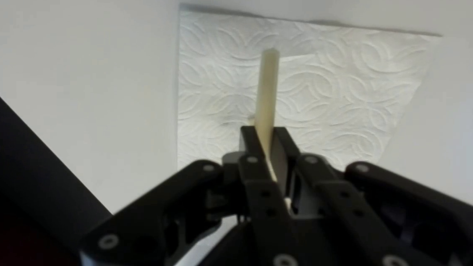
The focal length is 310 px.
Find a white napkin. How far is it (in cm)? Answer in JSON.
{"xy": [352, 69], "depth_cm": 22.8}
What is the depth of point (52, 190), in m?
0.678
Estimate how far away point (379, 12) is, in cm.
20.4
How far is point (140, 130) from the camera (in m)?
0.281
